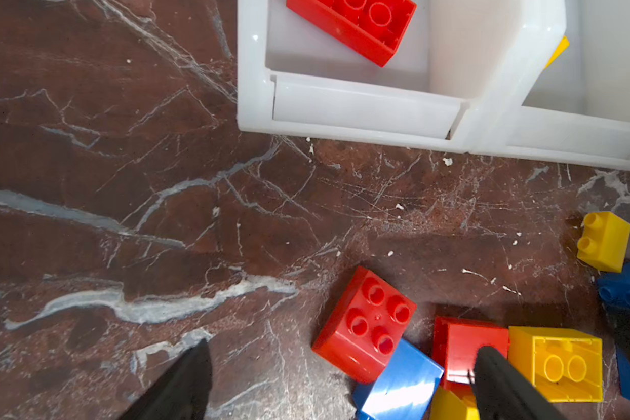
Were the photo printed and hung upside down on a wall, which of the yellow lego @ (604, 239) or the red lego @ (344, 1) would be seen nearer the floor?
Answer: the red lego
From the camera's view, which side of the yellow lego @ (604, 239) should you push, right or left, to slide it away from the blue lego @ (391, 402)?
Answer: left
Scanning the photo bottom row first and moving up, which gets encountered earlier, the blue lego @ (391, 402) or the red lego @ (344, 1)?
Answer: the blue lego
If the blue lego @ (391, 402) tows the yellow lego @ (604, 239) behind it, which way is the pair heading in the image, right or left?
Answer: left
